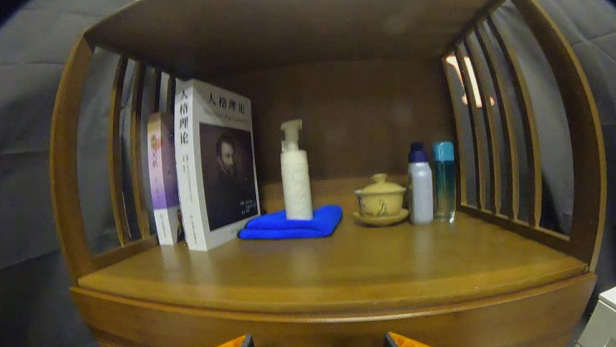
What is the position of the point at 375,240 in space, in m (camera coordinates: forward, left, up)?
(0.319, -0.085, -0.093)

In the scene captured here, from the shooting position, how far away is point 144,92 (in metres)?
0.40

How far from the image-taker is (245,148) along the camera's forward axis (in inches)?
18.39

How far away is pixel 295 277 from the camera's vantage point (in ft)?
0.72

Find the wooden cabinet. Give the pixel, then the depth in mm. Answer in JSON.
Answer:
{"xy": [324, 329], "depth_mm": 154}

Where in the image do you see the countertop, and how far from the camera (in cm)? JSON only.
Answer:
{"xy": [341, 267], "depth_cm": 23.6}

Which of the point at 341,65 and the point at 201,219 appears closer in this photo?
the point at 201,219

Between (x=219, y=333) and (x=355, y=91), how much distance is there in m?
0.52

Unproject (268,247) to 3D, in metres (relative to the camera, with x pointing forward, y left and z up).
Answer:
(0.327, 0.051, -0.106)

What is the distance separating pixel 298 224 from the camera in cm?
37.0

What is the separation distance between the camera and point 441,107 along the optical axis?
1.634 ft

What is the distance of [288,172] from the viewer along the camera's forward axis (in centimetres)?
43.1

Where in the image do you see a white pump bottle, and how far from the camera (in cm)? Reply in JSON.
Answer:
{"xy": [297, 172], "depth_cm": 42.8}

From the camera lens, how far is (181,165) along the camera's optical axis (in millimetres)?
344

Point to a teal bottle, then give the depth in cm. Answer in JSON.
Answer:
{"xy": [444, 180], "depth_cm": 39.5}

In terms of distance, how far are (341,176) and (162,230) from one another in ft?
1.12

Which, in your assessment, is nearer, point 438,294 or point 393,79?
point 438,294

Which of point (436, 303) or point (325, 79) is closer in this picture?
point (436, 303)

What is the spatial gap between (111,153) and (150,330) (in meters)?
0.28

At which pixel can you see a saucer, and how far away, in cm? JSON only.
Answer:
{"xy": [382, 222], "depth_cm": 38.1}

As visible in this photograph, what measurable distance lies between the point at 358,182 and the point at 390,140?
113 mm

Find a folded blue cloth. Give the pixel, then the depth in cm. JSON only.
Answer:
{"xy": [291, 223], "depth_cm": 37.3}

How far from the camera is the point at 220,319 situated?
0.17 m
